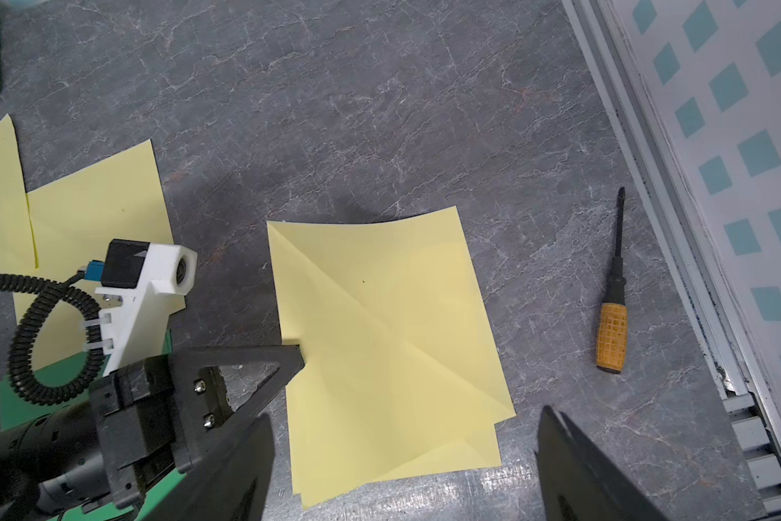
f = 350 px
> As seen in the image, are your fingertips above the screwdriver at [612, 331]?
No.
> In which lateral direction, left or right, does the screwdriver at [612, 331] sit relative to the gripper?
That's right.
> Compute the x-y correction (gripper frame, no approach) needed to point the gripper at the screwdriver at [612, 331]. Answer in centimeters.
It's 18.5cm to the right and 11.0cm down in the gripper's frame.
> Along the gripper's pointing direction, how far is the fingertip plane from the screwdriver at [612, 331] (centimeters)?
18.2cm ahead.
